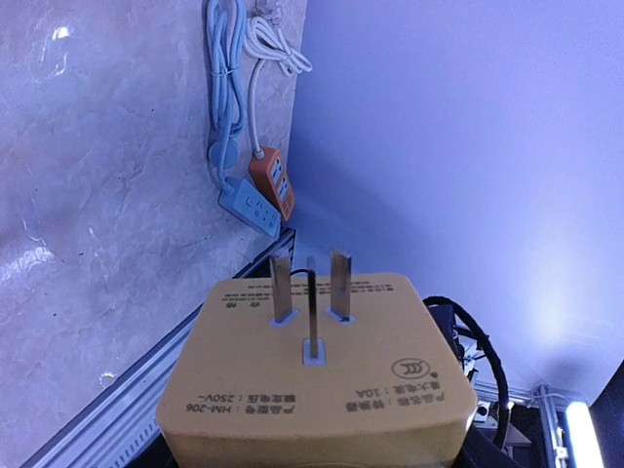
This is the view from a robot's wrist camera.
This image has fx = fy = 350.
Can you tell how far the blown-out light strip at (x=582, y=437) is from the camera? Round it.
0.48 meters or so.
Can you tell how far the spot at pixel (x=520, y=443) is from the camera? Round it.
0.60 meters or so.
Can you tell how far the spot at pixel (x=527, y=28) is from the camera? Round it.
0.47 meters or so.
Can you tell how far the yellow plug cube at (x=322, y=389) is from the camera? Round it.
0.06 meters or so.
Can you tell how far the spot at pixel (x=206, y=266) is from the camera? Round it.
0.46 meters or so.
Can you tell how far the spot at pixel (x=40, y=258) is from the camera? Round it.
0.21 meters or so.
